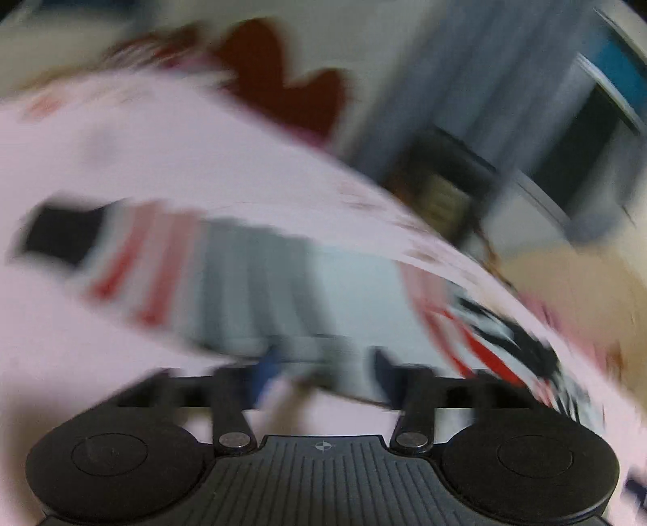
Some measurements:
Q1. Hey, which is nearer the camera, pixel (452, 330) or pixel (153, 47)?
A1. Pixel (452, 330)

Q2. the depth at pixel (421, 141)?
A2. Approximately 1.308 m

Q3. how far is pixel (394, 63) from pixel (538, 104) in real life
A3. Approximately 0.765 m

Q4. I want to know how far pixel (153, 47) is from pixel (94, 155).
A4. Approximately 1.489 m

Q5. what's the gap in depth from pixel (146, 109) to pixel (538, 104)
A5. Approximately 0.677 m

Q6. Estimate how far from the lens pixel (94, 155) is.
A6. Approximately 0.219 m

Q7. Can you tell how far pixel (394, 63) is from the camera?
A7. Approximately 1.210 m

